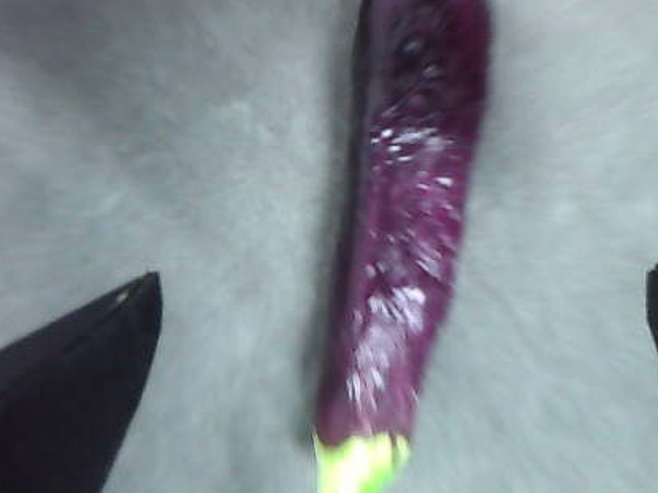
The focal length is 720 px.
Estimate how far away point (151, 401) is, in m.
0.224
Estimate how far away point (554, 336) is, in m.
0.236
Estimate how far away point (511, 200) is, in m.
0.239
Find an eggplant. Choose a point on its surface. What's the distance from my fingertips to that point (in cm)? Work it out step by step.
Where the fingertips would meet: pixel (406, 292), depth ≈ 13.3 cm
Eggplant: pixel (420, 57), depth ≈ 20.3 cm
Forward = object depth − fingertip depth = 20.3 − 13.3 = 7.0 cm
Right of the fingertips ≈ 0.4 cm
Down from the fingertips ≈ -5.2 cm
Straight-line distance = √(forward² + right² + down²) = √(7.0² + 0.4² + (-5.2)²) = 8.7 cm
